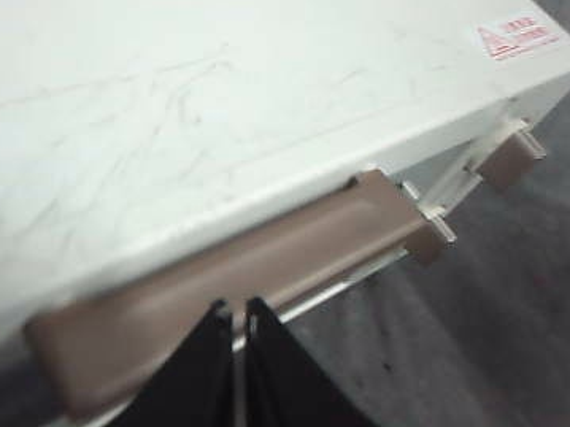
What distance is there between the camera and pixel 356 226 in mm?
238

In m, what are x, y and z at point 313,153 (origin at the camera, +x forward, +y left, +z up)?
(0.233, -0.009, 0.020)

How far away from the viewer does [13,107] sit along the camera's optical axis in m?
0.200

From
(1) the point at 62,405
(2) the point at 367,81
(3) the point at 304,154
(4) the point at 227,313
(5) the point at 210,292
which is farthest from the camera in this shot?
(2) the point at 367,81

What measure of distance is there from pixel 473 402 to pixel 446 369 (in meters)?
0.024

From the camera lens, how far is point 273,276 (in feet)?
0.706

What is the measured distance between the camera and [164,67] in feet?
0.753

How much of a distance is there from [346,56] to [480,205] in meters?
0.330

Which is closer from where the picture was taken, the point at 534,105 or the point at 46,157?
the point at 46,157

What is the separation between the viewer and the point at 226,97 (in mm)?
232

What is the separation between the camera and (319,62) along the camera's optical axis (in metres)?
0.260

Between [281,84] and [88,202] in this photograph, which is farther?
[281,84]

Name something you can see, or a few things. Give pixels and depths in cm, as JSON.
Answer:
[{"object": "handle", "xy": [229, 281], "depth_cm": 20.9}]

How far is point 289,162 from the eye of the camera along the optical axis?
0.226 meters

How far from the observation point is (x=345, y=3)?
28.7cm

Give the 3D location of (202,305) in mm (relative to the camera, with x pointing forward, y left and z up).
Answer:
(201, 23, -25)

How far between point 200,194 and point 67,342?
54mm

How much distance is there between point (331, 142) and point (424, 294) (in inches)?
10.88
